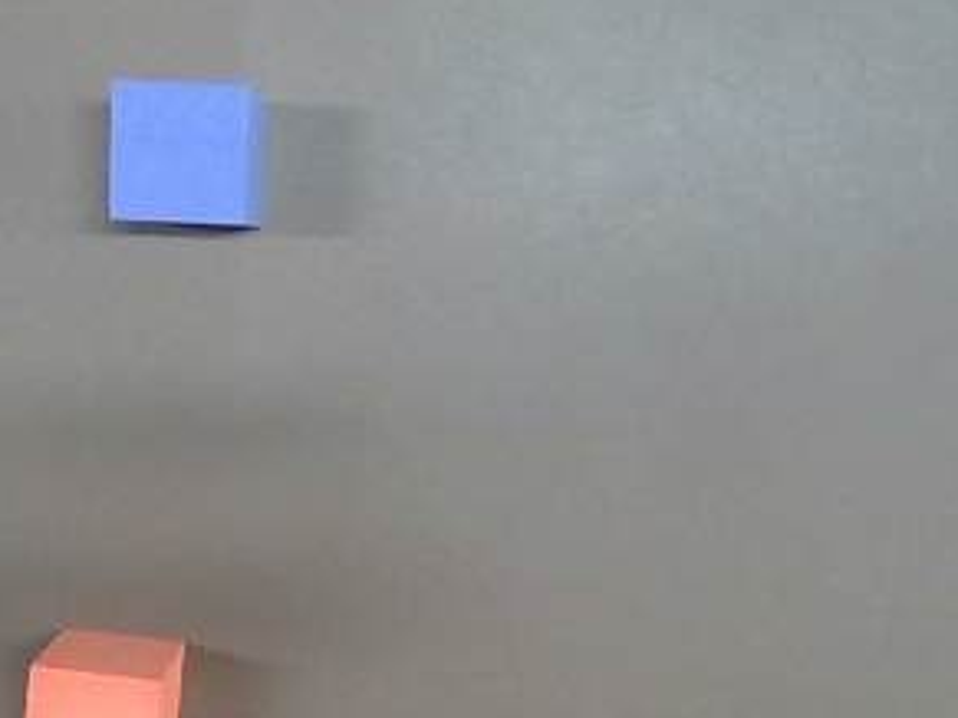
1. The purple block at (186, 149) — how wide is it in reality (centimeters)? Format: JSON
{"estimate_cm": 6.6}
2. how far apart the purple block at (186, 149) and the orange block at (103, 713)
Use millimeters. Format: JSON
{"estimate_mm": 257}
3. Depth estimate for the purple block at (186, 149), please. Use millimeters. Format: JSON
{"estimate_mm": 547}
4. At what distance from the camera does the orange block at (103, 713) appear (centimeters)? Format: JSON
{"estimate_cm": 58.3}
